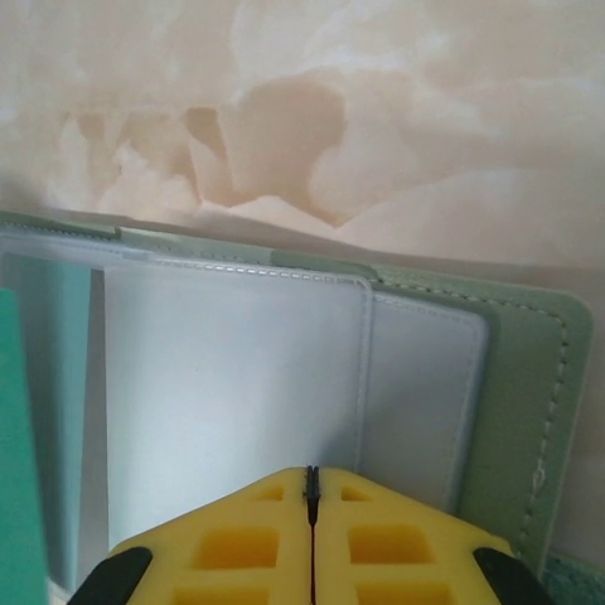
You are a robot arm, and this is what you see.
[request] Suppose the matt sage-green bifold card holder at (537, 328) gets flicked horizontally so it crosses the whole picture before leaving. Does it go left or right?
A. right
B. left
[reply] B
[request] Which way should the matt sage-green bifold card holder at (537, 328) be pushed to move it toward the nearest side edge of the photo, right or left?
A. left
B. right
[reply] B
